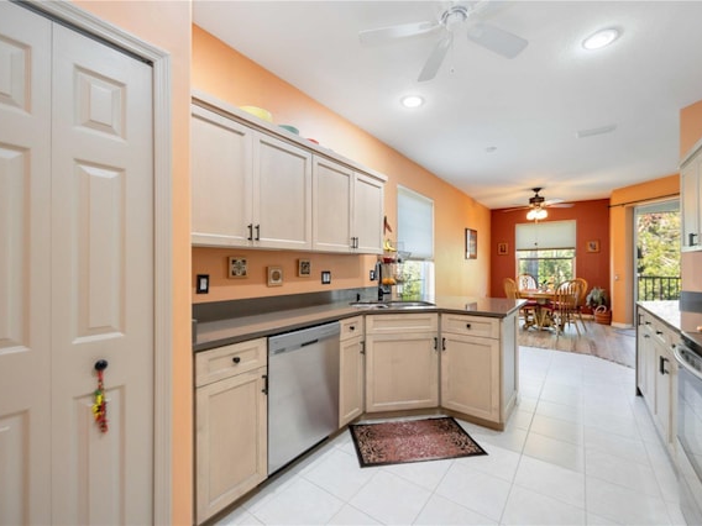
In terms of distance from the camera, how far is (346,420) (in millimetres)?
2283

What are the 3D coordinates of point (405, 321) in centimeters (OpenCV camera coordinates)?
(44, 47, 250)

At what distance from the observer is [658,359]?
2126 mm

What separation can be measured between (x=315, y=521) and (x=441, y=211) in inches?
181

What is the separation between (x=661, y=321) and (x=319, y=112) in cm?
299

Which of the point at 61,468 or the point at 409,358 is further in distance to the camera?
the point at 409,358

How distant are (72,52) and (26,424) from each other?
1.16 meters

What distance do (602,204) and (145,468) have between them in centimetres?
844

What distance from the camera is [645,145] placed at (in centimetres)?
369

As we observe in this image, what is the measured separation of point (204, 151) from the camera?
1.67 m

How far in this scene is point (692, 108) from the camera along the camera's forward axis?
107 inches

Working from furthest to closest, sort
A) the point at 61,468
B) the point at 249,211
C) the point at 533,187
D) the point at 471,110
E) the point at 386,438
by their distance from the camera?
the point at 533,187 > the point at 471,110 > the point at 386,438 > the point at 249,211 > the point at 61,468

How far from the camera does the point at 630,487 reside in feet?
5.65

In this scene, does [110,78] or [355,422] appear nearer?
[110,78]

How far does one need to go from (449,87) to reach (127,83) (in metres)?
2.27

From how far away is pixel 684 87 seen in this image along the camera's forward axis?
2.47 m

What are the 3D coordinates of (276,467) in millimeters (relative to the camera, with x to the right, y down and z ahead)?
(-414, 1144, 1782)

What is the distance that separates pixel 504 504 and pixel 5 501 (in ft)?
6.57

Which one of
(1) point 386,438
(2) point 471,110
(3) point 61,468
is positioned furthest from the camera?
(2) point 471,110

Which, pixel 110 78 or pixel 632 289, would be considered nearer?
pixel 110 78

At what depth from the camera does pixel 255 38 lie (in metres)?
2.07

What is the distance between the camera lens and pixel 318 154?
237 centimetres

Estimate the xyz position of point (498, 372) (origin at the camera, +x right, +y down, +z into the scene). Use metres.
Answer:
(1.08, 0.80, 2.28)
